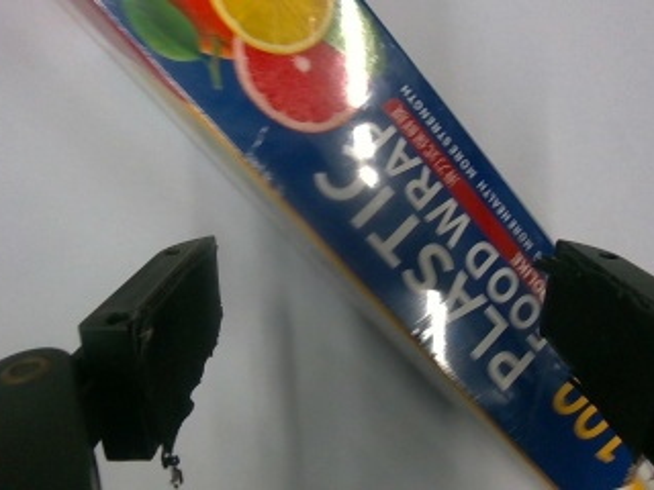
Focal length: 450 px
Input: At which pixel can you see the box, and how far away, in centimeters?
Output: (395, 154), 11.6cm
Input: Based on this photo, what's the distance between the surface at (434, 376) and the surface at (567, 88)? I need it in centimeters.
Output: 13.7cm
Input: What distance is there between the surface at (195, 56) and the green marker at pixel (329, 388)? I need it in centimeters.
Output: I can't find the green marker in this picture.
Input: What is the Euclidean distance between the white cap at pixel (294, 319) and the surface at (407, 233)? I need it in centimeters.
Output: I don't see a white cap.
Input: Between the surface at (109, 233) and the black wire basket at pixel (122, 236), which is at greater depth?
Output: There isn't a black wire basket in this view.
